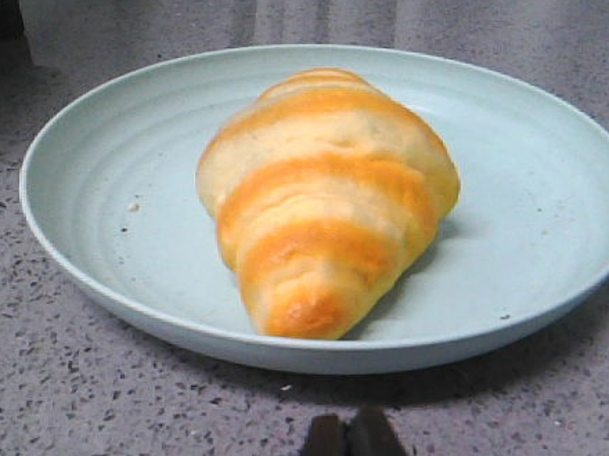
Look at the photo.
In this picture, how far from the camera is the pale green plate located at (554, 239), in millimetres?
239 millimetres or so.
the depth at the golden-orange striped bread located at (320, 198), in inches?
That's 7.7 inches.
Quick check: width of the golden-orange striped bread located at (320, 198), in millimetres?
Roughly 77 millimetres.
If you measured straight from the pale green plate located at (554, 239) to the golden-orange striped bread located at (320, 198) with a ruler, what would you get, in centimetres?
Somewhere around 9.2 centimetres.
